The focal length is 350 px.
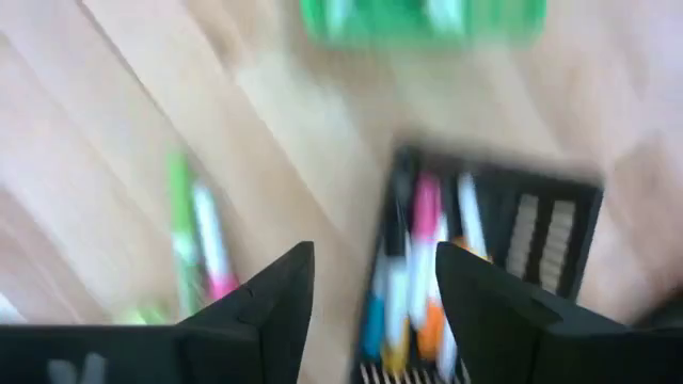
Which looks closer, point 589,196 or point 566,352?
point 566,352

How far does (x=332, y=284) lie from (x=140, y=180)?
0.130 m

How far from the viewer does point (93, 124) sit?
19.4 cm

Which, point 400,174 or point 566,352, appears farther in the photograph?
point 400,174

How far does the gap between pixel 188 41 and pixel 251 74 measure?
3.9 centimetres

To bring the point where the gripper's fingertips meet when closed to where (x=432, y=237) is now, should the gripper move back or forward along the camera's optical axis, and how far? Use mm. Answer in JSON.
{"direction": "forward", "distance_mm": 99}

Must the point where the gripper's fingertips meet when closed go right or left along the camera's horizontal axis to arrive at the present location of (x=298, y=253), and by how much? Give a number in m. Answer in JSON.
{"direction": "left", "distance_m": 0.023}

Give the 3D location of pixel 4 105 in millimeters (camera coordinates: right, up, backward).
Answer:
(-186, 49, -188)

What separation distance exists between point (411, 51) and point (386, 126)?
0.047 metres

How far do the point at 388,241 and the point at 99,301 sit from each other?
176mm

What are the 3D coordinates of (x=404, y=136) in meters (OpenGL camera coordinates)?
(0.037, 0.036, -0.215)

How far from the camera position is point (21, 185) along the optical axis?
0.193m

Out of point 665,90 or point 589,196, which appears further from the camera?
point 665,90

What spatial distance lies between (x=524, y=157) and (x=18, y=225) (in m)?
0.307

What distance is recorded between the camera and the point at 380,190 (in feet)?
0.711

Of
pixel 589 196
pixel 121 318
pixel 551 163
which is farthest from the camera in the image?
pixel 551 163

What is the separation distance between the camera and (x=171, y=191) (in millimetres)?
202

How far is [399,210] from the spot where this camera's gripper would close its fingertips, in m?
0.104

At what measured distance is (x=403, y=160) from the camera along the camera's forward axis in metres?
0.215

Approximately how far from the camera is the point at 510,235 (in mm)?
213

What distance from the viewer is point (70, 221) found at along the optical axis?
0.198 m

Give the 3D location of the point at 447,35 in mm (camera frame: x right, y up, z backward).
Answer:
(62, 95, -208)

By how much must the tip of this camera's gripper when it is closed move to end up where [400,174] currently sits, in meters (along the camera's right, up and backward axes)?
(0.024, 0.030, -0.105)

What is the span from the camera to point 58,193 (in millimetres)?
196

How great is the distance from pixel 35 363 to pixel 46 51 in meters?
0.222

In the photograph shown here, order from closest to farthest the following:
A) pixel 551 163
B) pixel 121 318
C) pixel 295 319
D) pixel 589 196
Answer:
1. pixel 295 319
2. pixel 589 196
3. pixel 121 318
4. pixel 551 163

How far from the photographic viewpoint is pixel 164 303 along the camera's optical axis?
209 mm
